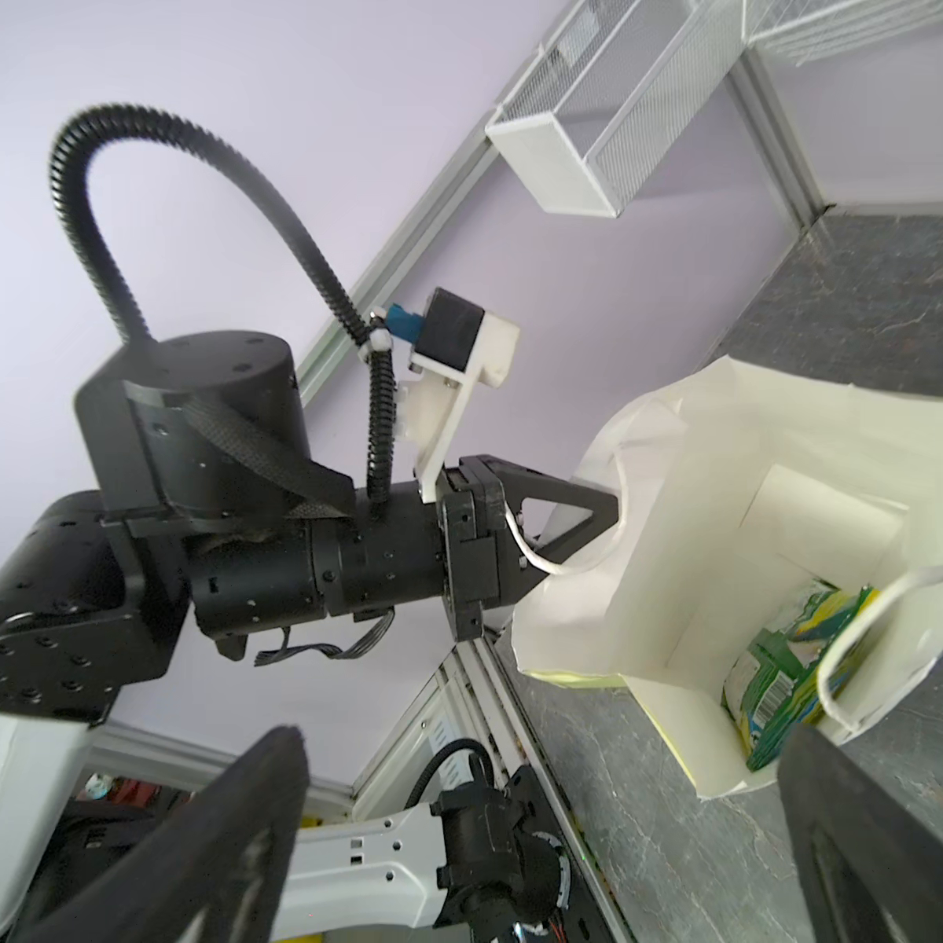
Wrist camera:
The side offset from the fingertips to the green pouch at (790, 661) works out to 20.4cm to the right.
The along-axis distance from the fingertips to the green pouch at (790, 661) works out to 25.5cm.
